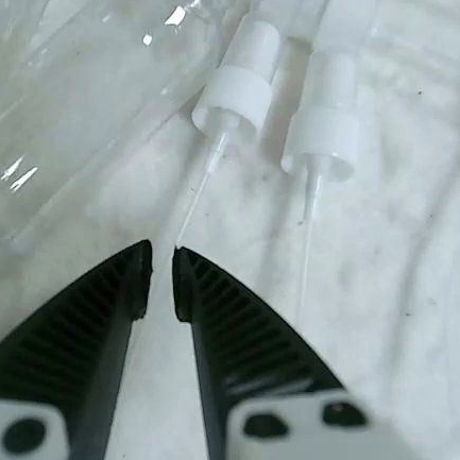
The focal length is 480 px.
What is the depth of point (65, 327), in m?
0.101
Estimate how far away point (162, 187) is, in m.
0.166
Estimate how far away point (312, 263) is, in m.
0.162
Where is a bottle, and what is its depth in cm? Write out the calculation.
Location: (140, 48)
Opposite edges: (50, 39), (137, 132)
Size in pixels = sqrt((137 - 50)**2 + (132 - 39)**2) = 127 px
Actual size ~ 4.9 cm
Depth = focal length * actual size / size in pixels = 480 * 4.9 / 127 = 18.5 cm
